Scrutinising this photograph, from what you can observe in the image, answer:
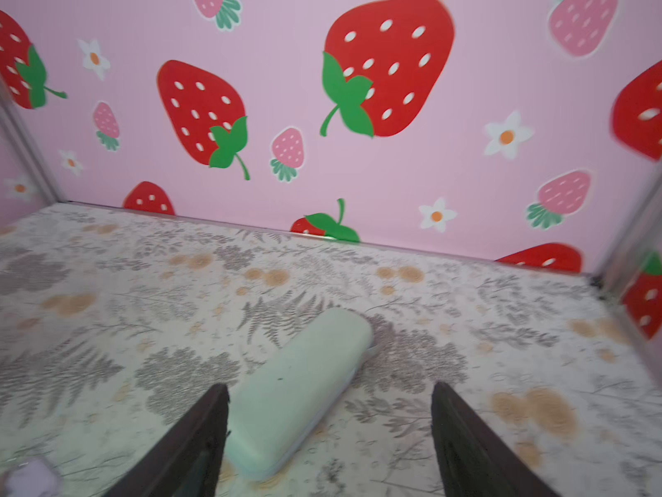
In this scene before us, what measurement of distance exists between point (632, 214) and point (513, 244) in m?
0.150

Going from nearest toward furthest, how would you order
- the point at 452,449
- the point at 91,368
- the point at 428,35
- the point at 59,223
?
the point at 452,449
the point at 91,368
the point at 428,35
the point at 59,223

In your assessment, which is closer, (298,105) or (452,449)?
(452,449)

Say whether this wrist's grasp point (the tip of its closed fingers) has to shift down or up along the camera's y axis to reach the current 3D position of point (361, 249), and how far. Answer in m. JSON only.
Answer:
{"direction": "up", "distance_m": 0.046}

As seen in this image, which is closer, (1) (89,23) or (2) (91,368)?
(2) (91,368)

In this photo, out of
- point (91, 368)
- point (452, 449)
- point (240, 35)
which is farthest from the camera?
point (240, 35)

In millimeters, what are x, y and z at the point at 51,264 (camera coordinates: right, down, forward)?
(-492, 25, 487)

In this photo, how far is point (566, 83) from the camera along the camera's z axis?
0.352 metres

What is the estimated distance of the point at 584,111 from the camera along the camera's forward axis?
0.362 metres

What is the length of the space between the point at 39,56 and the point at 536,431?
960mm

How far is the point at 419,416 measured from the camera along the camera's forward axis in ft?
0.924

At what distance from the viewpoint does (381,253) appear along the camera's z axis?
49.6 centimetres

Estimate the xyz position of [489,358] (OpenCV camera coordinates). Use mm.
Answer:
(187, 121, 331)

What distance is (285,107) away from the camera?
465mm

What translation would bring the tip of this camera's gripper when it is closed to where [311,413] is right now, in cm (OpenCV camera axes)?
(-1.6, 8.7, 15.2)

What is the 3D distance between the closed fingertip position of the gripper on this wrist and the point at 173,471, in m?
0.046

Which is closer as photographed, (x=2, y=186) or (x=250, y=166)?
(x=250, y=166)

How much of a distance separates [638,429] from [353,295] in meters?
0.313

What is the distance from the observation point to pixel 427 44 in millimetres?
370

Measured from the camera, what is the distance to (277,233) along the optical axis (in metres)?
0.554

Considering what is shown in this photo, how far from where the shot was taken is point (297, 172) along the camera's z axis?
0.517 m

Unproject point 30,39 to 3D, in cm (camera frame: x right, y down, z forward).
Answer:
(-57.5, -37.5, 52.1)

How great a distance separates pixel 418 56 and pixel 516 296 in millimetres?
349

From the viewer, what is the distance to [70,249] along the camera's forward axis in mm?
523

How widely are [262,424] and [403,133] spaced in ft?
1.326

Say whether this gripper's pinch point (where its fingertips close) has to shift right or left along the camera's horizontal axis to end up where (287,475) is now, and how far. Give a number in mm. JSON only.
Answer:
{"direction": "left", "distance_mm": 37}

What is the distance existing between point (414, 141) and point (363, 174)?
9.8 cm
